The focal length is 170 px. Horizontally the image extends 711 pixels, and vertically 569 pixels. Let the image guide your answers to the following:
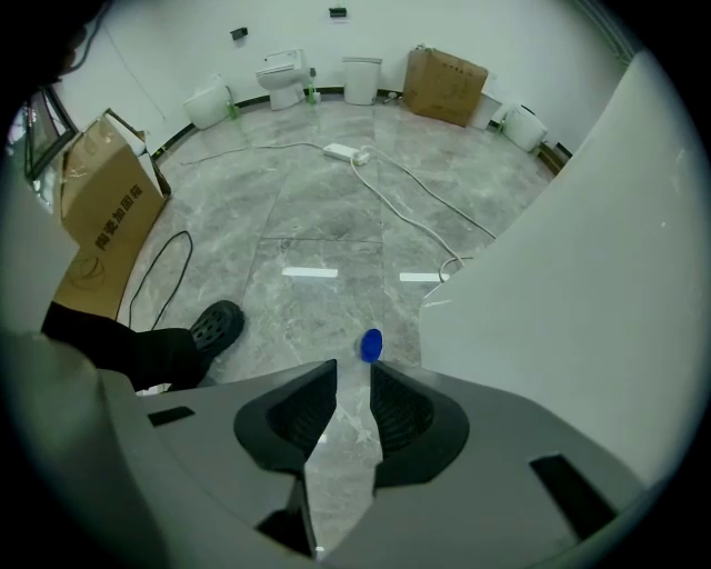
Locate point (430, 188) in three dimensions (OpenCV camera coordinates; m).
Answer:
(0.334, -0.399, 0.645)

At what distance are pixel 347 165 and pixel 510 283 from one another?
0.78 m

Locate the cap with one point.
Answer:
(369, 346)

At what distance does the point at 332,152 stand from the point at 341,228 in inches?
18.69

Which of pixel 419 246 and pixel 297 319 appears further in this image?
pixel 419 246

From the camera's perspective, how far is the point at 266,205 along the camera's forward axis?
22.68 inches

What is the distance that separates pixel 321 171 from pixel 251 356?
0.74m

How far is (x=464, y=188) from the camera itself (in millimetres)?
671

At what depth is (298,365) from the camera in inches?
14.72

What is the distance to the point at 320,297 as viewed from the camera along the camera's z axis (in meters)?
0.44

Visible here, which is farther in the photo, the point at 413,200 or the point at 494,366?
the point at 413,200

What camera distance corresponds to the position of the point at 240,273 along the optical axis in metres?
0.46

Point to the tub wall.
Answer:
[578, 279]

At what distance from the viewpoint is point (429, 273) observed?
18.97 inches

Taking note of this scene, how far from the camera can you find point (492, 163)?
2.790 ft

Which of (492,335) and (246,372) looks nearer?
(492,335)

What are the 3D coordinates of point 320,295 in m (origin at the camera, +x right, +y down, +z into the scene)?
(-0.091, 0.042, 0.446)

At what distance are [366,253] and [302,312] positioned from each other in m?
0.25

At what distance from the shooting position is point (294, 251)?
1.630 feet
